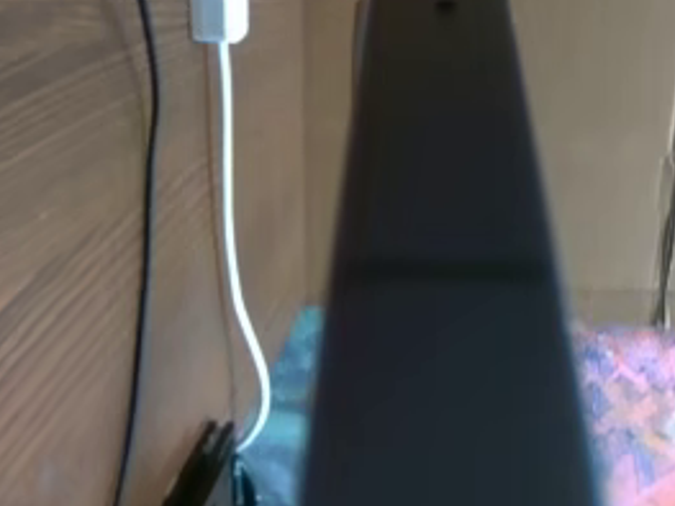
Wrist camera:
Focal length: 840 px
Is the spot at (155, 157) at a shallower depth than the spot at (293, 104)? Yes.
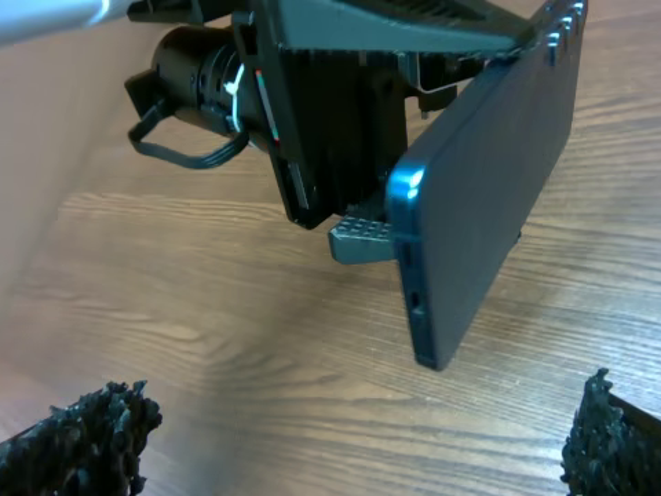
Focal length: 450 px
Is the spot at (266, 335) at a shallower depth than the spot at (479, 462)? No.
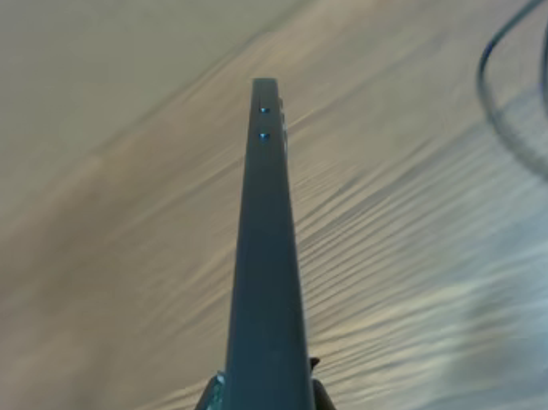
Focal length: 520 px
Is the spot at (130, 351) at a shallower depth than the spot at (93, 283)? Yes.
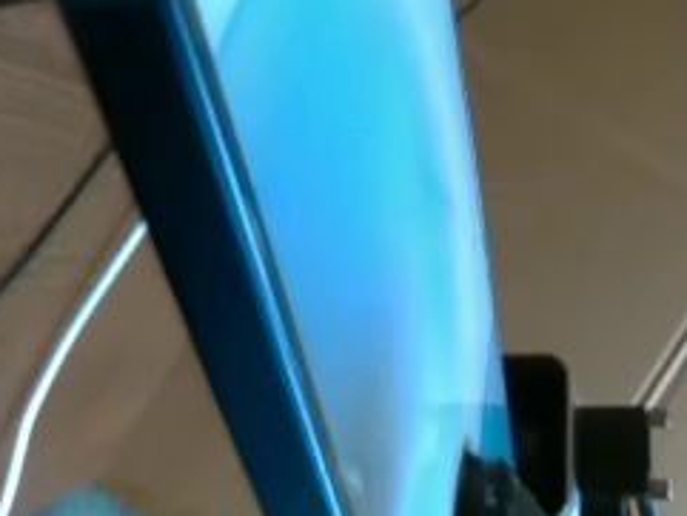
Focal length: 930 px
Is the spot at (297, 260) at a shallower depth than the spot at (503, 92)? Yes.
